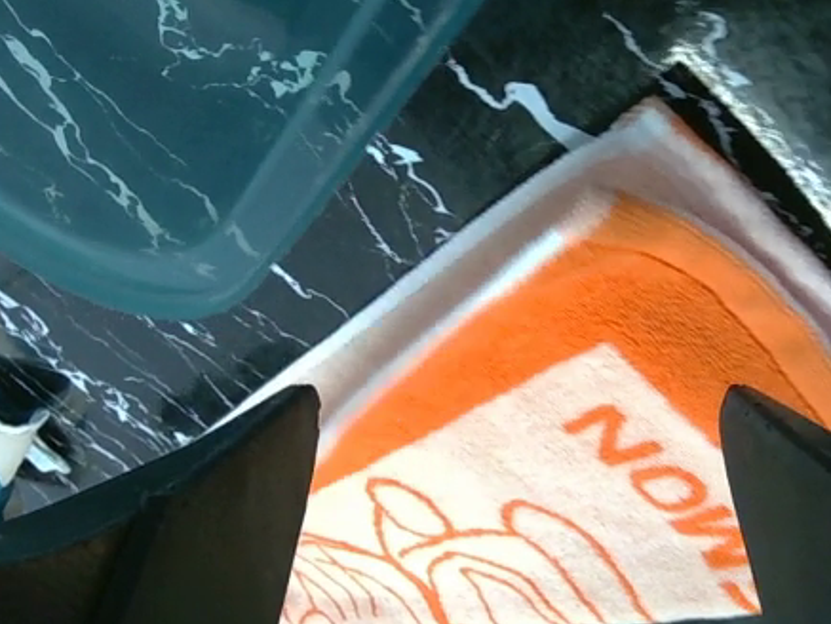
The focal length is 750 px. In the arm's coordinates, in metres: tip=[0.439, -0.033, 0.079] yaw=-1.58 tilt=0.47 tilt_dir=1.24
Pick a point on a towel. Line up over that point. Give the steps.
Towel: pixel (521, 476)
Spot straight below the gripper: (616, 249)
Gap right in the image ≈ -0.033 m
Gap up in the image ≈ -0.127 m
Image right, in the arm's axes = (cos(yaw), sin(yaw)) = (cos(-1.58), sin(-1.58)) = (-0.009, -1.000)
Image up, in the arm's axes = (-sin(yaw), cos(yaw)) = (1.000, -0.009)
Move = gap right · image right + gap up · image up = -0.033 · (-0.009, -1.000) + (-0.127) · (1.000, -0.009) = (-0.127, 0.034) m
Target = tip + move = (0.439, -0.033) + (-0.127, 0.034) = (0.312, 0.001) m
Length of the move = √((-0.127)² + 0.034²) = 0.131 m
Lined up before the move (within 0.02 m)? 0.131 ≥ 0.02, so no
